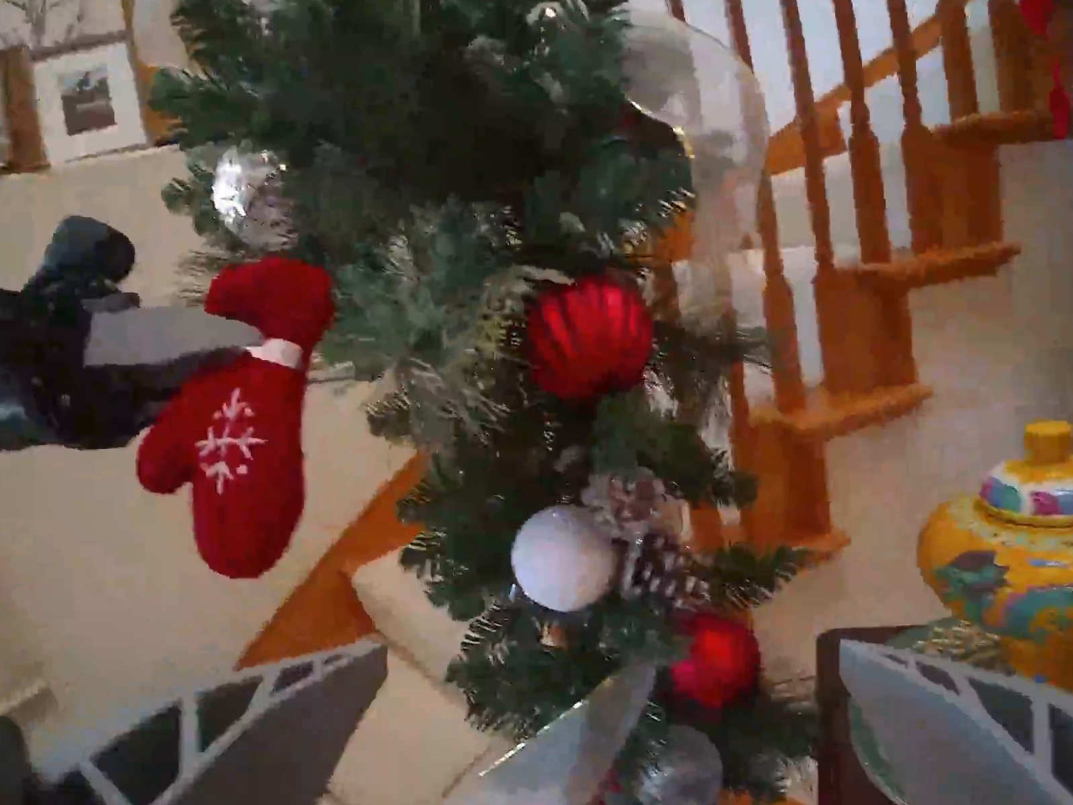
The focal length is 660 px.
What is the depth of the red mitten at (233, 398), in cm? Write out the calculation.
Actual size ≈ 12.1 cm
Edges: (207, 564), (255, 261)
Size in the image = √((255 - 207)² + (564 - 261)²) = 307 px
Depth = focal length × actual size / size in the image = 660 × 12.1 / 307 = 26.0 cm
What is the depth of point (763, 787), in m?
0.539
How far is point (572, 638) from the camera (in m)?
0.479
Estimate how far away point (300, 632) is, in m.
1.718
